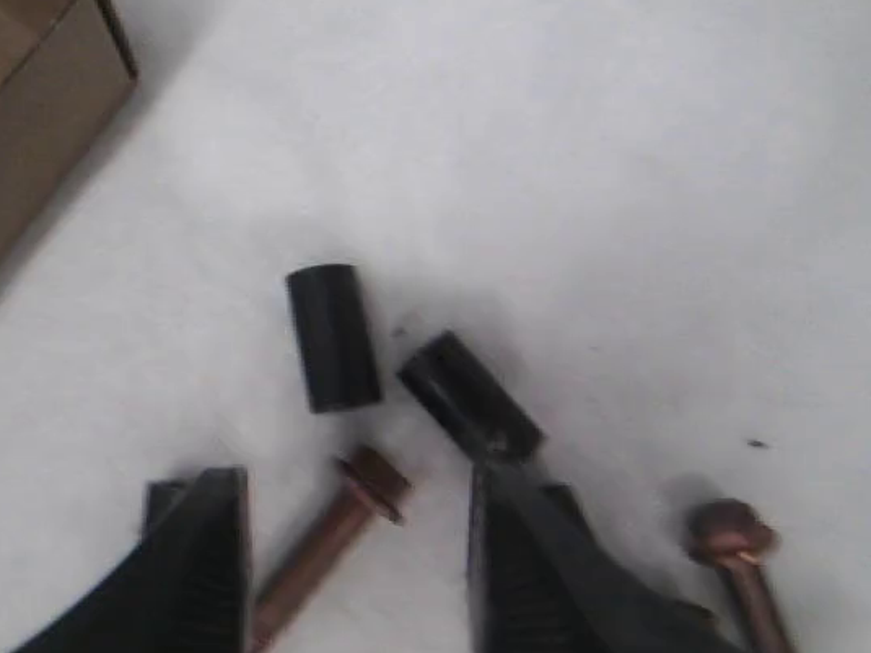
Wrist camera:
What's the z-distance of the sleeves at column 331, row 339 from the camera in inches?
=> 8 inches
